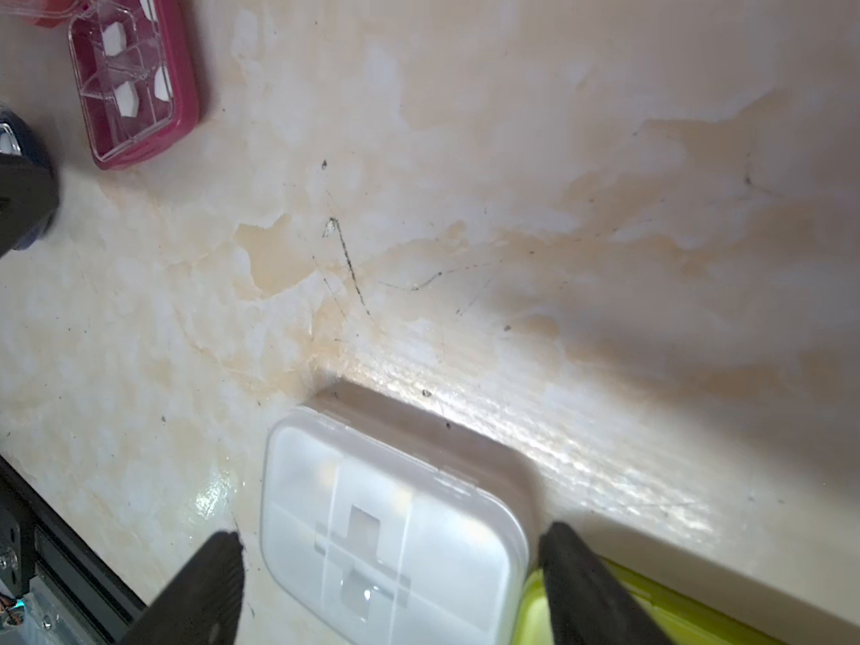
Operator: Is the lid near (395, 547) more than 7 cm wide, edge to edge? Answer yes or no.
Robot: yes
Operator: Estimate how far from the lens the lid near (395, 547) is. Tell me briefly.
Robot: The z-distance from the camera to the lid near (395, 547) is 15.4 cm.
